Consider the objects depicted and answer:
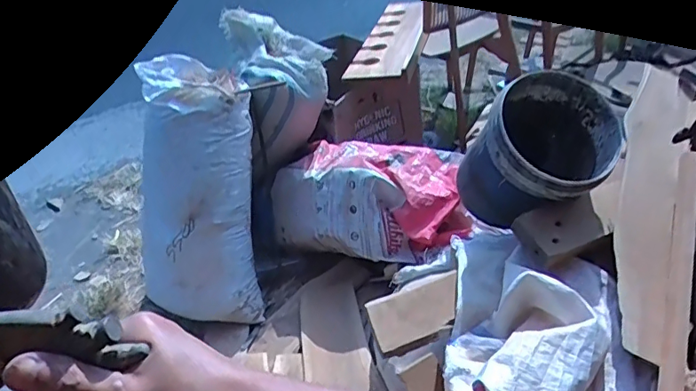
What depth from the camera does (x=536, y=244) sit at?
1.177 metres

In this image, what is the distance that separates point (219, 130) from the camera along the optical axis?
5.018 ft

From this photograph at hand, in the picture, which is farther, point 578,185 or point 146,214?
point 146,214

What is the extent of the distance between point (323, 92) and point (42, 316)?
1.661 metres

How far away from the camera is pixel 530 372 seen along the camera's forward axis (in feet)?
3.172

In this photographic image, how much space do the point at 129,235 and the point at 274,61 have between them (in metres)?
0.941

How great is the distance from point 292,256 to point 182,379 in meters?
1.515

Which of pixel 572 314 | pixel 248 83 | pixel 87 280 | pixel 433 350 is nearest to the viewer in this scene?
pixel 572 314

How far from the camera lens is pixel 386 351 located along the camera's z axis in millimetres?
1116

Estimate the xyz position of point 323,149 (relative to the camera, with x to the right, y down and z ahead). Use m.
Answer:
(-0.088, -0.165, 1.880)

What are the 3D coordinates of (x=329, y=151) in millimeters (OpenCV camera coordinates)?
(-65, -157, 1856)

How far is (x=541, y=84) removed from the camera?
1.311 metres

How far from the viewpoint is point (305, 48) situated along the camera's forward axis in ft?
6.195

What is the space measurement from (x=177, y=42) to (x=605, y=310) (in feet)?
5.067

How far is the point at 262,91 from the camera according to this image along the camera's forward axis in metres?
1.674

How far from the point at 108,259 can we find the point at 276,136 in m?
0.834

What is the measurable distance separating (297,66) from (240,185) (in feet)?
1.581

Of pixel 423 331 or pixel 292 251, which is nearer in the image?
pixel 423 331

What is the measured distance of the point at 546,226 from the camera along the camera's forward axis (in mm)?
1204

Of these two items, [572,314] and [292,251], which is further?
[292,251]

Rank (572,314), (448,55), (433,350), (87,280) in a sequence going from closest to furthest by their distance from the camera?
(572,314) → (433,350) → (87,280) → (448,55)

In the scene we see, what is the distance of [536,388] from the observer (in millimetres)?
954

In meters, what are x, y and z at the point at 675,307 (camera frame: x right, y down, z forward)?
(0.725, 0.247, 1.153)
